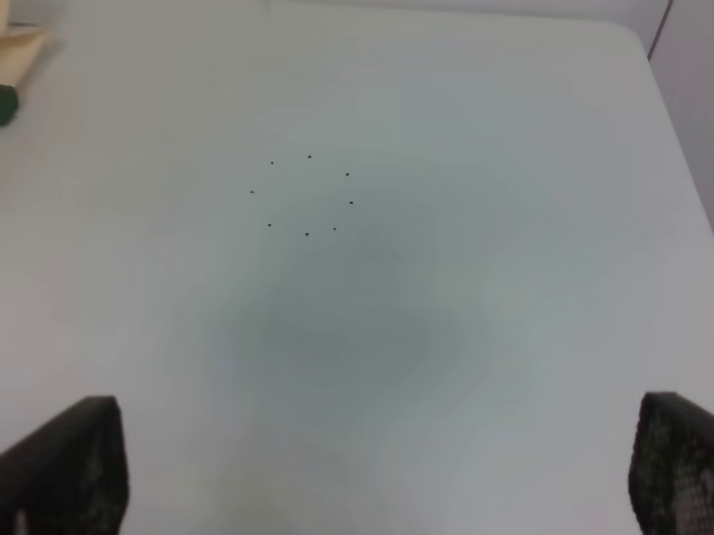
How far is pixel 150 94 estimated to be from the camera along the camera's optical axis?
0.612 metres

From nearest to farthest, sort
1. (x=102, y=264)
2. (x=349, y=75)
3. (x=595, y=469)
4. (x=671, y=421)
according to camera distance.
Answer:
(x=671, y=421) < (x=595, y=469) < (x=102, y=264) < (x=349, y=75)

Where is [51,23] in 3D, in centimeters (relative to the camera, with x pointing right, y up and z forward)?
(-30.8, 25.3, 69.2)

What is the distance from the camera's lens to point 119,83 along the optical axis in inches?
24.53

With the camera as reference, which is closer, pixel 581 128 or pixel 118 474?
pixel 118 474

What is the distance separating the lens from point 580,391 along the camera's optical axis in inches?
16.22

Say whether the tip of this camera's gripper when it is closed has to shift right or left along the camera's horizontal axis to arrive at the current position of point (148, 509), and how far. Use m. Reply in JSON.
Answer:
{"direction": "left", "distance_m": 0.116}

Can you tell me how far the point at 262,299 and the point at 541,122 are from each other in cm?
29.3

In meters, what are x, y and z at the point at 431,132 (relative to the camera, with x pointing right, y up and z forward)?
(0.065, 0.119, 0.573)

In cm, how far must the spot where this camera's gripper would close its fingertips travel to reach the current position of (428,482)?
27.3

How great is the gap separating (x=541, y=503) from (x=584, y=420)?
0.059m

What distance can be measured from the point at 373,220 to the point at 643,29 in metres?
0.396

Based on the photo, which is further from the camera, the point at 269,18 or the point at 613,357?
the point at 269,18

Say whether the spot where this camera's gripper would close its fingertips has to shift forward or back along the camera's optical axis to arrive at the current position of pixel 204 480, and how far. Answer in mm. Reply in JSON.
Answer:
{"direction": "forward", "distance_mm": 257}

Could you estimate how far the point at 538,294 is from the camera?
1.508 feet

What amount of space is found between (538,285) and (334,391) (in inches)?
6.37

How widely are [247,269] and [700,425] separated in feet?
1.300

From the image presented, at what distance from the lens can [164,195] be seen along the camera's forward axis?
525 mm

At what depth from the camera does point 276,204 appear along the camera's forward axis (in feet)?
1.700

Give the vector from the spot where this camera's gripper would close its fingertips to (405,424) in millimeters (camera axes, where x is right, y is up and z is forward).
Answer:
(26, -60, 279)

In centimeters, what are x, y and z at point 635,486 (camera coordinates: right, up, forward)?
(5.0, -3.8, 12.0)

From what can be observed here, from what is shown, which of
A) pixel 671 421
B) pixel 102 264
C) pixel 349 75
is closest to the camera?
pixel 671 421

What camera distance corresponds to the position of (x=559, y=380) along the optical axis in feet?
1.367

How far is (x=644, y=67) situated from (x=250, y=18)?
15.22 inches

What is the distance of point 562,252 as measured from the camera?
19.06 inches

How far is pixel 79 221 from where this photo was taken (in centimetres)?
50.7

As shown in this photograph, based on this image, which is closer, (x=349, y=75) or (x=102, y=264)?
(x=102, y=264)
